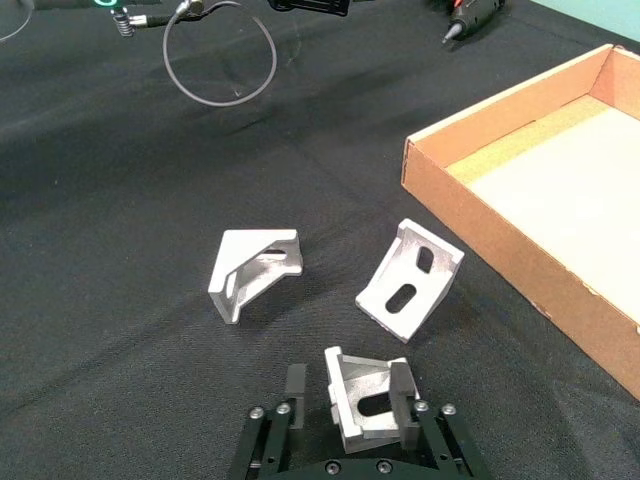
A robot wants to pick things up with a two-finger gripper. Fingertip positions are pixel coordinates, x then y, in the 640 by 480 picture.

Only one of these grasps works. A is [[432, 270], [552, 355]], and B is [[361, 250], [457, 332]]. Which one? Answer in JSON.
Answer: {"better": "B", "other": "finger_hits_object"}

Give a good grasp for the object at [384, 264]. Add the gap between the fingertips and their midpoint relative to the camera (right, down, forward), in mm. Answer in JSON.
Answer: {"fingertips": [[367, 243], [466, 324]], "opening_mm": 69, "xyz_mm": [51, 22, 214]}

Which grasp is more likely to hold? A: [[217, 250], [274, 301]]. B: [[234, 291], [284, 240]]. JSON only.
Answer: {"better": "A", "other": "finger_hits_object"}

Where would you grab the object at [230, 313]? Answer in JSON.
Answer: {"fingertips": [[221, 237], [281, 310]]}

